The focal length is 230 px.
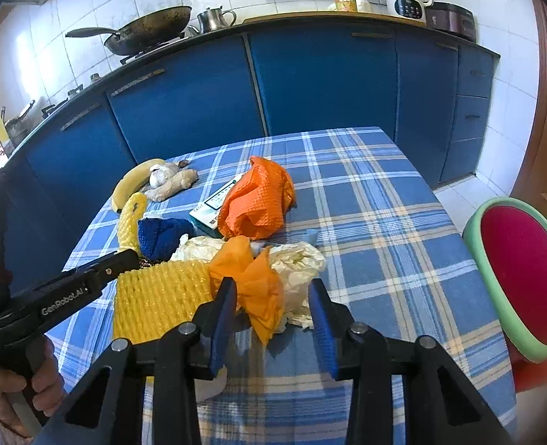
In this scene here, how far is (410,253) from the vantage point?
189 mm

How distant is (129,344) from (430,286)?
0.21m

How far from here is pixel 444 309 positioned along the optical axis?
0.14 metres

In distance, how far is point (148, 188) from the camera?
1.248ft

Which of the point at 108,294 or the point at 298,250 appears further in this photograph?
the point at 108,294

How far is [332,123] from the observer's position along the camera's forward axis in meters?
0.64

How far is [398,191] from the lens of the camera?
0.25 m

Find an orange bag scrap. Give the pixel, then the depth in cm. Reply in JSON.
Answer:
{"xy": [251, 279], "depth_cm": 13.0}

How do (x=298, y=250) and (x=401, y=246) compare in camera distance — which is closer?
(x=298, y=250)

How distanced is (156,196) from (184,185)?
4.8cm

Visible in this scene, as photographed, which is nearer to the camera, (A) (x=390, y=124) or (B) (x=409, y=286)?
(B) (x=409, y=286)

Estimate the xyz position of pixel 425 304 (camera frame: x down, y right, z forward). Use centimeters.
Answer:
(6.6, 12.3, 15.1)

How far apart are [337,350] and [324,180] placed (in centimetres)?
24.3

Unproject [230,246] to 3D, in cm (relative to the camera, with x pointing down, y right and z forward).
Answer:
(1.6, -2.9, 15.4)

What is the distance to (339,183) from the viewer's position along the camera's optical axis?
27.8cm

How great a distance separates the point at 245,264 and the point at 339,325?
0.260ft

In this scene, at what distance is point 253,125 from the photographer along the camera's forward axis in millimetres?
593

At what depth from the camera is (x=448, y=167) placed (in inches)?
35.79
